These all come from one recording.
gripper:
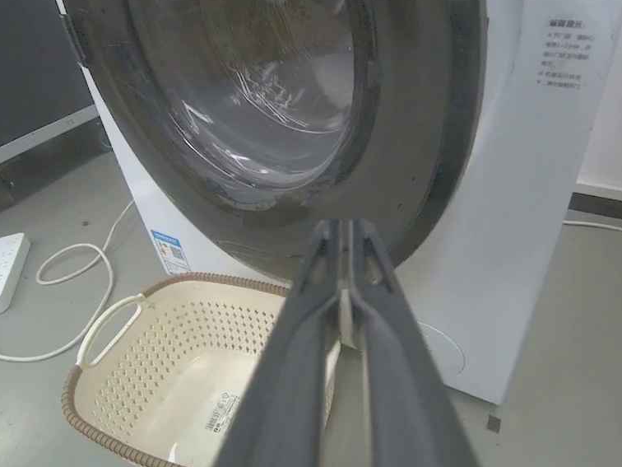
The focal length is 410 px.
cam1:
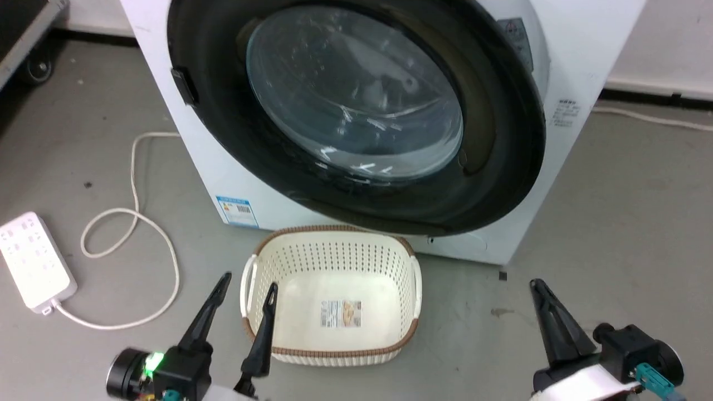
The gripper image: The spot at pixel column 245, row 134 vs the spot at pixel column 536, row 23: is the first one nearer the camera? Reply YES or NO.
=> NO
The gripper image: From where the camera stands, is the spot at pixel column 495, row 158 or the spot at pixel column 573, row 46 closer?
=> spot at pixel column 573, row 46
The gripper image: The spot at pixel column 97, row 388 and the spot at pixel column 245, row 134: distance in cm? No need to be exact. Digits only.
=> 36
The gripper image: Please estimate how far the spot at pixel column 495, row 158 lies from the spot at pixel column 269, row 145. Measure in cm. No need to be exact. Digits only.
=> 25
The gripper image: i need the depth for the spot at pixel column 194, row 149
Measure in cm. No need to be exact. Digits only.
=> 49
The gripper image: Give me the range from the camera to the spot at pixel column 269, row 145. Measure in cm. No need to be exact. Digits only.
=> 47
